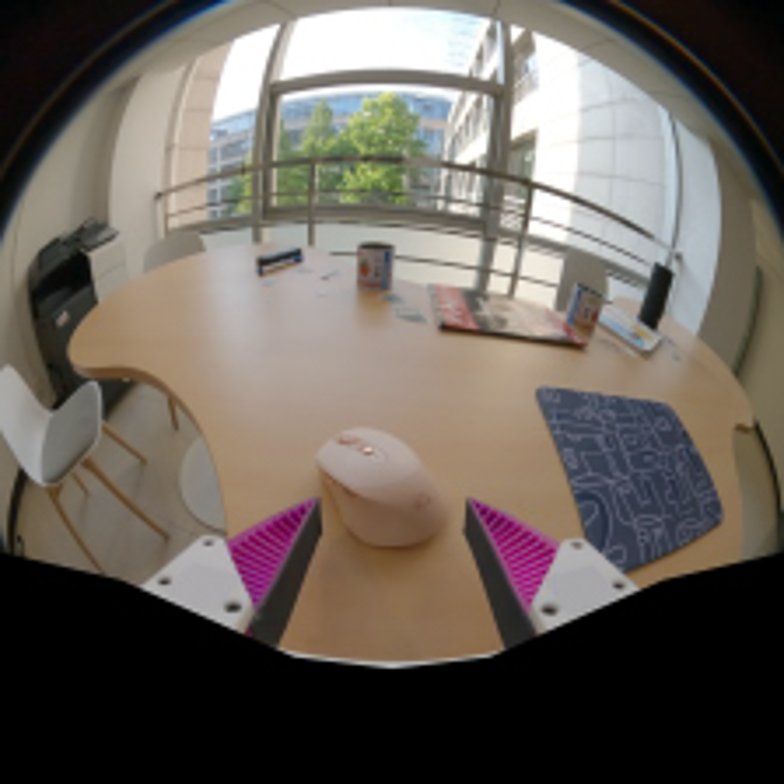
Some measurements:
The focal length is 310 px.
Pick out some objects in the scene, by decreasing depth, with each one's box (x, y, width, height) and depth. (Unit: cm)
white chair: [553, 248, 53, 64]; 129.2 cm
white chair: [144, 231, 62, 199]; 110.0 cm
mug: [357, 242, 39, 48]; 53.6 cm
mug: [567, 284, 35, 52]; 50.8 cm
beige computer mouse: [315, 427, 133, 119]; 19.3 cm

